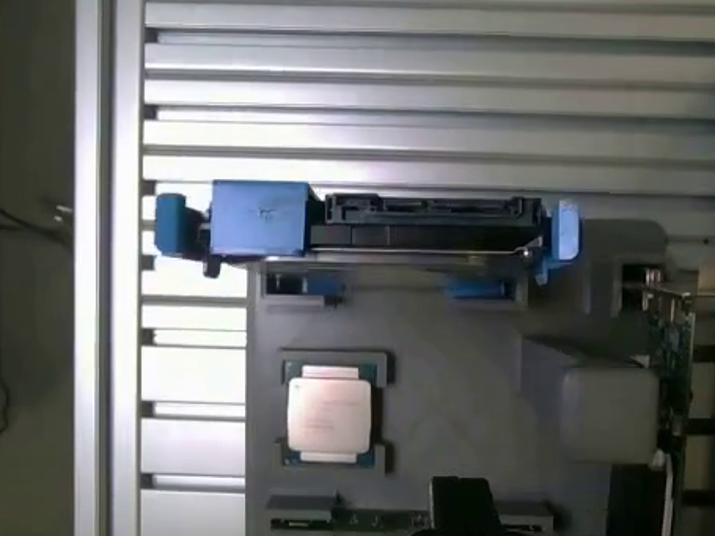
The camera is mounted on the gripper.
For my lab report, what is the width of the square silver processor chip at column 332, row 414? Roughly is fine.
Approximately 4cm.
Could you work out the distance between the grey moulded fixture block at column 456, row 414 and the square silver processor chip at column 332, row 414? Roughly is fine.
Approximately 6cm.
